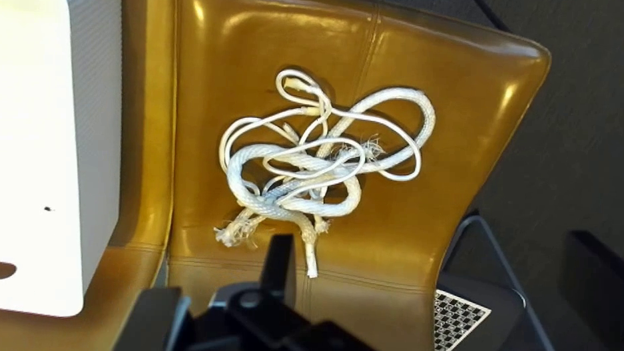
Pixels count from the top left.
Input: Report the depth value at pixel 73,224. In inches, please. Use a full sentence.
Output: Pixel 73,224 appears at a camera distance of 19.6 in.
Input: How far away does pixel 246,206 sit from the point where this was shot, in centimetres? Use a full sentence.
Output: From where the picture was taken, pixel 246,206 is about 69.8 cm away.
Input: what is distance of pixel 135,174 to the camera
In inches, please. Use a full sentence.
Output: From where the picture was taken, pixel 135,174 is about 25.8 in away.
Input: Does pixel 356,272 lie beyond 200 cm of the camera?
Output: nope
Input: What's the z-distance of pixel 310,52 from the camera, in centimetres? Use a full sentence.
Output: Pixel 310,52 appears at a camera distance of 58.7 cm.
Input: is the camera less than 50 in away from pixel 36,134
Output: yep
